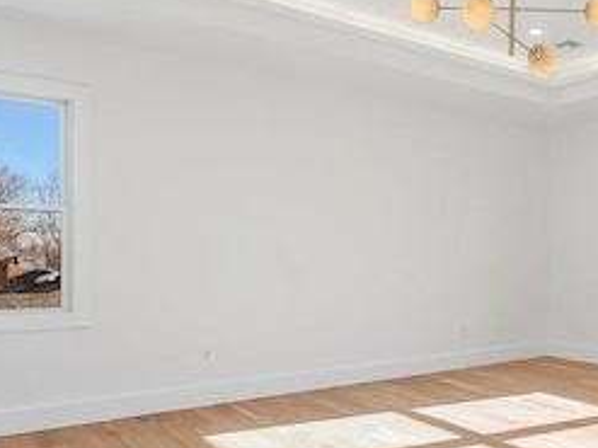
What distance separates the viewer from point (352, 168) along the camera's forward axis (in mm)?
6196

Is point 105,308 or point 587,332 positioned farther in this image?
point 587,332

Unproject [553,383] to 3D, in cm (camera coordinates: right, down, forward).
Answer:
(226, 144, 554)

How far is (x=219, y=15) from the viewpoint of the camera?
477cm

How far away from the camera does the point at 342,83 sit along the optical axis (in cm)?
599

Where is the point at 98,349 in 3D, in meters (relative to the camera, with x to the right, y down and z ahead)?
(-1.32, 0.90, 5.21)

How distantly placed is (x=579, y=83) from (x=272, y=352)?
373 centimetres

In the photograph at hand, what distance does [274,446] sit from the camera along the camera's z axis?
4179mm

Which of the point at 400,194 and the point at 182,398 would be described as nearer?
the point at 182,398

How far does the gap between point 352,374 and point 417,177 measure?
200 centimetres

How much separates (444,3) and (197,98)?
205 cm

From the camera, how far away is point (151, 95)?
547cm

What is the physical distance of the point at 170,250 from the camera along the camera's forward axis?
547cm

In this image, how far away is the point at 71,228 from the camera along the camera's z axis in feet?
17.1

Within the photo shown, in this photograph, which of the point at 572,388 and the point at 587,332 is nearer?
the point at 572,388

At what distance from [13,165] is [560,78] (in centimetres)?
454

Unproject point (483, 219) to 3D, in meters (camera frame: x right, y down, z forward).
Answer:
(1.96, -0.06, 6.89)

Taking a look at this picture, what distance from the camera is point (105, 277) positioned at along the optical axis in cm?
526

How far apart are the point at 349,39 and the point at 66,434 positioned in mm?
3338

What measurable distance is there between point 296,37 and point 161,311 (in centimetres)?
225

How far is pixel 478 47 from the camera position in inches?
222
